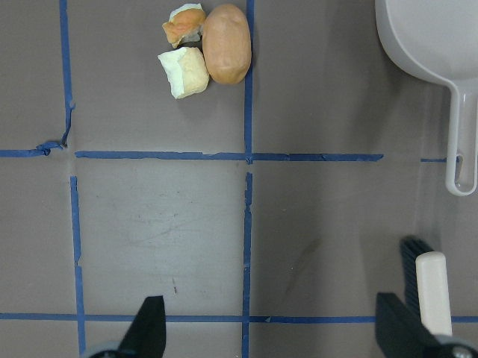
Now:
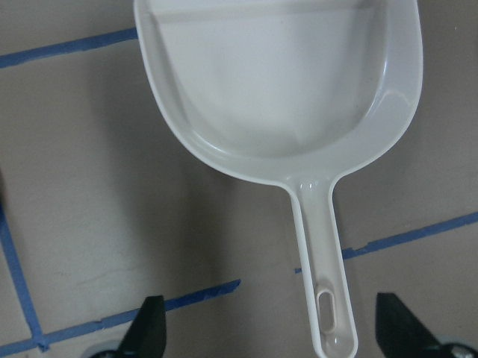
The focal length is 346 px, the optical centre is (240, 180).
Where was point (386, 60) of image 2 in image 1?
out of view
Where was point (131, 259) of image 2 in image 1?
[320, 120]
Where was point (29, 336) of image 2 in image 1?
[242, 151]
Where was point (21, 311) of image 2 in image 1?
[243, 133]
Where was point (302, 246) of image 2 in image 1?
[453, 124]
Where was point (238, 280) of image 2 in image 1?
[382, 155]
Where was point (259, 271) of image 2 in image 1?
[397, 152]
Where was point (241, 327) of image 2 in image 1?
[374, 187]
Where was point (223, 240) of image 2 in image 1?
[381, 125]
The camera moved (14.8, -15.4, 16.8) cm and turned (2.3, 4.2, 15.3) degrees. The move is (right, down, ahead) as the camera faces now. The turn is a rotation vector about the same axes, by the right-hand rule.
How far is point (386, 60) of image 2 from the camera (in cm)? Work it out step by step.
Same point in image 1: out of view, so can't triangulate
Depth ≈ 31.4 cm
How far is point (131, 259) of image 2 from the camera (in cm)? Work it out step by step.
Same point in image 1: (320, 120)
Lens distortion: small
Corrected for the turn = (320, 120) rotated by (-2.3, -4.2, -15.3) degrees = (277, 119)
Parallax in x = 277 - 131 = 146 px
Pixels from centre = 277 - 240 = 37 px
Depth = (focal length · move right - pixels from centre · move ahead) / parallax = (346 · 14.8 - 37 · 16.8) / 146 = (5120.8 - 621.6) / 146 = 4499.2 / 146 = 30.8 cm
